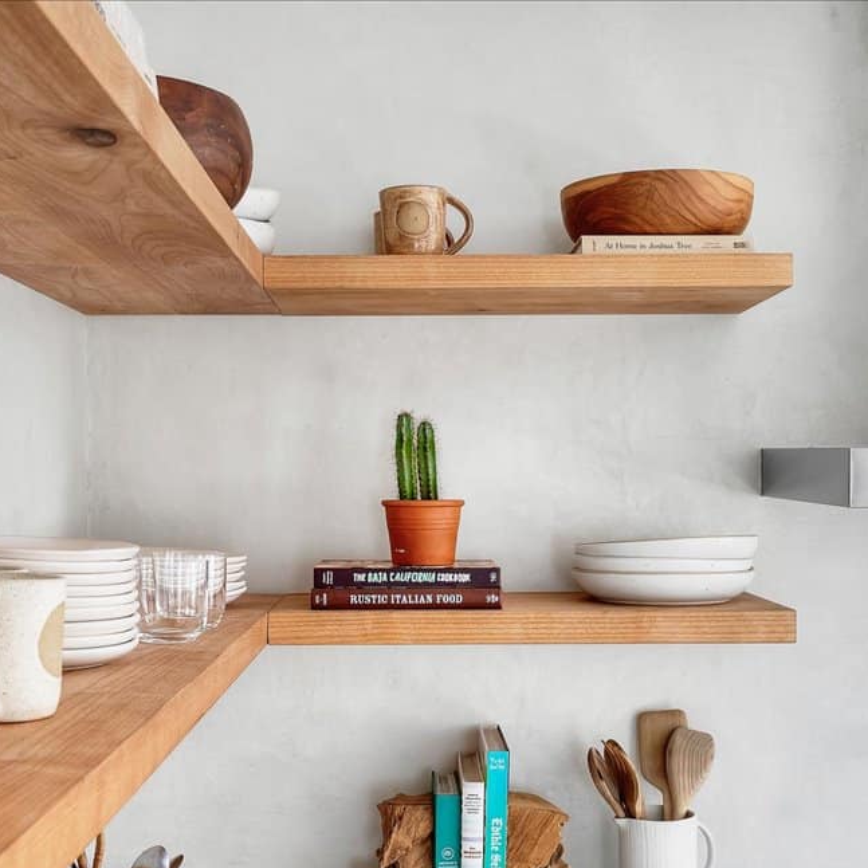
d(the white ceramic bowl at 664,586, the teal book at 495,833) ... 0.40 m.
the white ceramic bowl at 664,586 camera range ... 2.38 m.
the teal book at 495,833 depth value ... 2.45 m.
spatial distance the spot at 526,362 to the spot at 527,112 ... 0.35 m.
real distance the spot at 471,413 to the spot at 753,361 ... 0.40 m.
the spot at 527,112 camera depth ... 2.59 m.
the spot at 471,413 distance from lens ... 2.62 m.
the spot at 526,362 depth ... 2.62 m.
